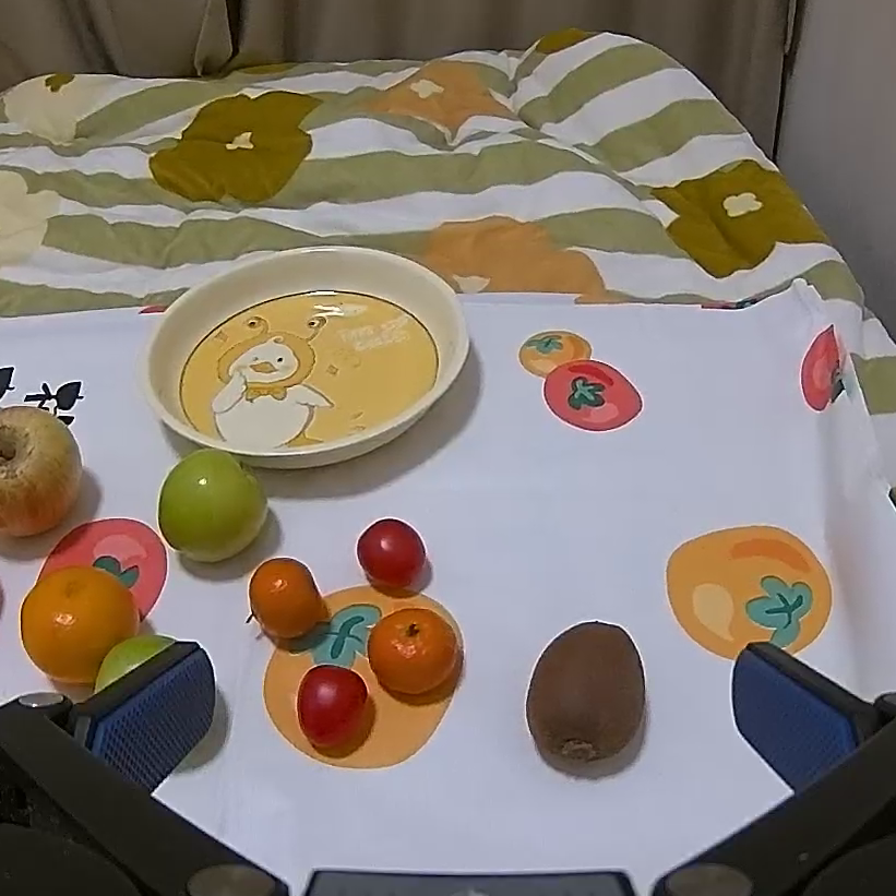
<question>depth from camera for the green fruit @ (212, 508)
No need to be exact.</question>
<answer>approx. 376mm</answer>
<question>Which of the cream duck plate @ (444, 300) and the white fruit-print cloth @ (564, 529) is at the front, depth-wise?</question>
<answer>the white fruit-print cloth</answer>
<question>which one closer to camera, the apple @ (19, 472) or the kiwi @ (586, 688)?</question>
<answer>the kiwi</answer>
